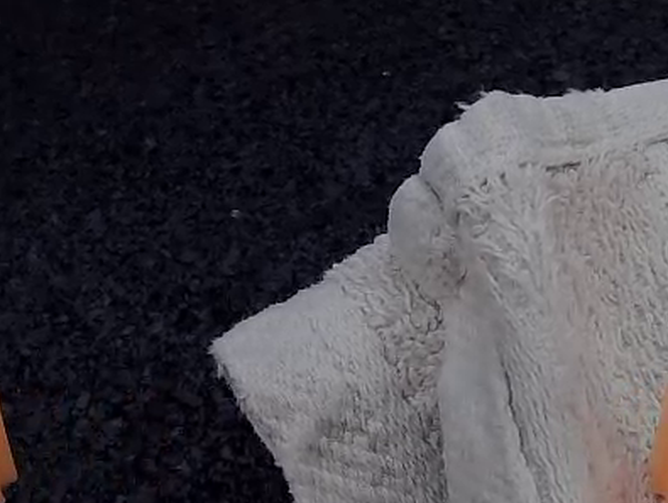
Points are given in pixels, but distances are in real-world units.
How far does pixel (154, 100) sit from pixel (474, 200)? I'd say 2.8 in.
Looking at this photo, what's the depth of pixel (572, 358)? Estimated at 4.9 in.
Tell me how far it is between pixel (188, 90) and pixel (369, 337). They're about 2.7 in apart.
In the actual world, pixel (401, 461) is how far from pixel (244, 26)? ~3.8 in
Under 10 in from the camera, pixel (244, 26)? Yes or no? yes
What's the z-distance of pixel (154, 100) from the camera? About 6.7 in from the camera.
